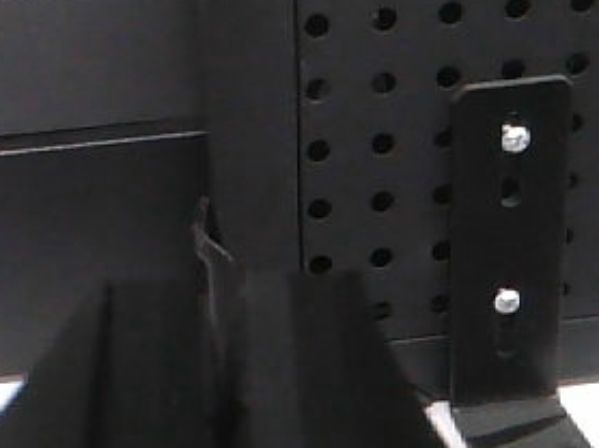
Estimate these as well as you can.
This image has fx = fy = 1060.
Range to the point at (x=70, y=332) (centimeters)? 9.8 cm.
Which is nearer to us in this shot, the point at (x=257, y=110) or the point at (x=117, y=3)? The point at (x=257, y=110).
Is the camera closer to the point at (x=50, y=197) than to the point at (x=375, y=354)? No.
does the point at (x=287, y=330) sit closer to the lens than the point at (x=132, y=207) does Yes.
Length of the straight line joining the point at (x=375, y=354) and the point at (x=70, y=332) (centimeters)? 2.8 cm.
Could you tell me how far apart the point at (x=117, y=3) and the point at (x=287, y=330) really are (centimeters)? 20.5 cm.
